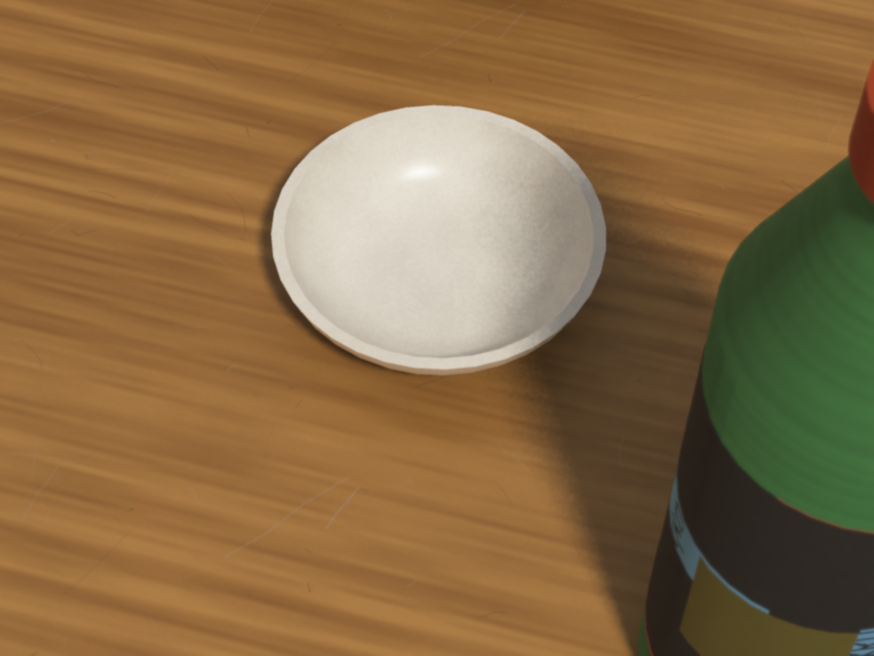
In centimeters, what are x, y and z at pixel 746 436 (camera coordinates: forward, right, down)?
(28.8, 4.9, 1.7)

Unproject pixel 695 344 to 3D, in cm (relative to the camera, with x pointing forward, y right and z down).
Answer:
(43.7, 6.2, 0.4)

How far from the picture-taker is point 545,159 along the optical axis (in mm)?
448

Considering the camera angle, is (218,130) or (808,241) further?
(218,130)

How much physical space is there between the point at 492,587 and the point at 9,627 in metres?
0.105

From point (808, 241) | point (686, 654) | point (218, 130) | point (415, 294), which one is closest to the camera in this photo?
point (808, 241)

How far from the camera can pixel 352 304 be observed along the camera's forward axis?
0.437 metres

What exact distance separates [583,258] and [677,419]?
1.75 inches

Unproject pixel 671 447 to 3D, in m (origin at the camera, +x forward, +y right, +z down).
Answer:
(0.420, 0.054, 0.028)

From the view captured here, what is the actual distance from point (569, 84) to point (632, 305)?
7.4 cm

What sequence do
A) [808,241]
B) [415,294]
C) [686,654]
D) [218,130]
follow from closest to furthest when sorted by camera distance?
[808,241] → [686,654] → [415,294] → [218,130]

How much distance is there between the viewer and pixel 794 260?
27.2 centimetres

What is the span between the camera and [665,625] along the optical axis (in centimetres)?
35.8

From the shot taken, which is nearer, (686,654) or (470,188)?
(686,654)

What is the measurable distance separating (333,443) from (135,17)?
14.9 cm

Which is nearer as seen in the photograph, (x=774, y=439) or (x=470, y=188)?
(x=774, y=439)

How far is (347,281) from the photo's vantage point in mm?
441

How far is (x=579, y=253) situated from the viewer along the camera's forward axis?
436mm

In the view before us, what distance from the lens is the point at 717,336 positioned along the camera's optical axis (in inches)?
11.41

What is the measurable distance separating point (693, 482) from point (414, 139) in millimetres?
165

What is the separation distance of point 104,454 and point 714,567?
15.8 centimetres

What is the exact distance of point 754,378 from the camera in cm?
28.1

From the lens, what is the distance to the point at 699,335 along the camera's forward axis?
43.9 centimetres
